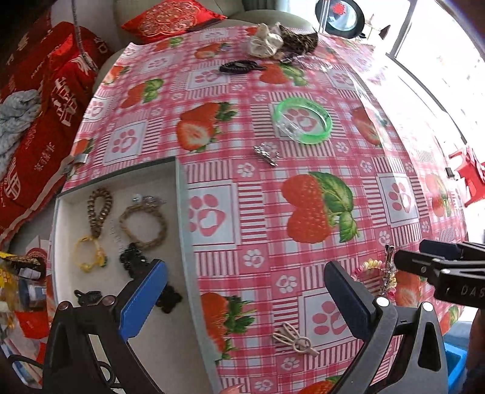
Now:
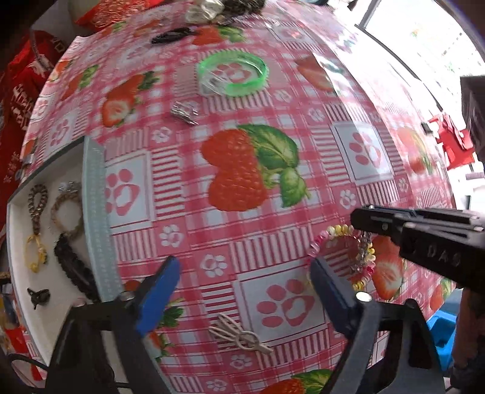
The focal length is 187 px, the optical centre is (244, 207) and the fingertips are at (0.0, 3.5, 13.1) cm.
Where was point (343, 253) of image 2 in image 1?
[377, 279]
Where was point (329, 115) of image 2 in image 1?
[375, 167]
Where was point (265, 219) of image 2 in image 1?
[327, 251]
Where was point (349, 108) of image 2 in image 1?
[390, 160]
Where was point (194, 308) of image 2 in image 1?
[264, 318]
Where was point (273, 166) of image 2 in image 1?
[335, 210]
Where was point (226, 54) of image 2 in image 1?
[295, 99]
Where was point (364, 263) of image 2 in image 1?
[388, 289]
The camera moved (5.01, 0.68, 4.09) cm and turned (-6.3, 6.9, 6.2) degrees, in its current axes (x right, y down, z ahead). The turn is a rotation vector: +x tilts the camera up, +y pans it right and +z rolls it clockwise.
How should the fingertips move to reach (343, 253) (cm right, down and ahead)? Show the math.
In image 1: (377, 279)
Lens distortion: too large to triangulate
Depth ≈ 14.5 cm
Right of the camera ≈ 8.8 cm
Down from the camera ≈ 4.1 cm
From the fingertips = (right, down, depth) - fingertips = (8.8, 4.1, 14.5) - (0.0, 3.5, 13.1) = (8.8, 0.6, 1.4) cm
Between the fingers? no
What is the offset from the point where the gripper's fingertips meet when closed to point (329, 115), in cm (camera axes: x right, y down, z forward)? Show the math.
In image 1: (375, 167)
Lens distortion: too large to triangulate
Depth ≈ 17.3 cm
Right of the camera ≈ 9.3 cm
Down from the camera ≈ -10.1 cm
From the fingertips = (right, down, depth) - fingertips = (9.3, -10.1, 17.3) - (0.0, 3.5, 13.1) = (9.3, -13.6, 4.2) cm
Between the fingers? no
